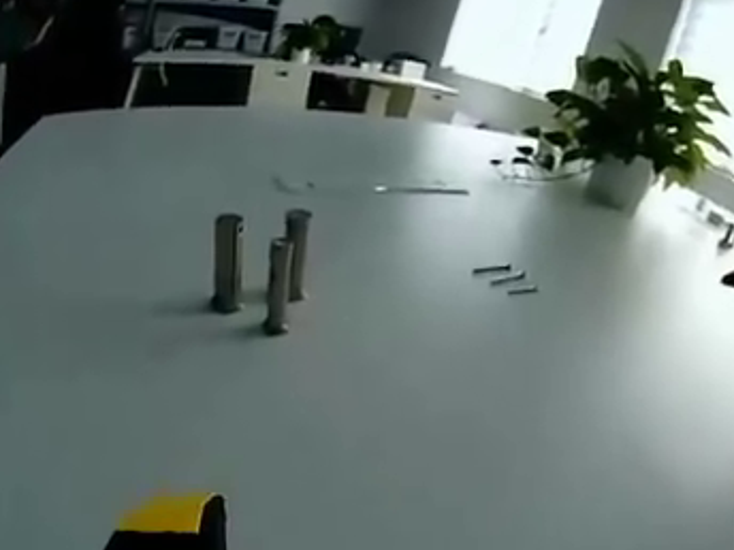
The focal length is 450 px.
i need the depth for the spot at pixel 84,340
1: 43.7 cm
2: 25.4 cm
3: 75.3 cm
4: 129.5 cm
2
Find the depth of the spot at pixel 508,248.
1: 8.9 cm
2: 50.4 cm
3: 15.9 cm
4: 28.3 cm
2
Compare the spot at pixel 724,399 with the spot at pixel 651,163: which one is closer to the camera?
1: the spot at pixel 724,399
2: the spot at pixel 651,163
1
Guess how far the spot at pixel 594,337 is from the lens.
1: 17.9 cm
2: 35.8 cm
2
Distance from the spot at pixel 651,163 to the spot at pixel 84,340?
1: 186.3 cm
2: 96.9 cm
2
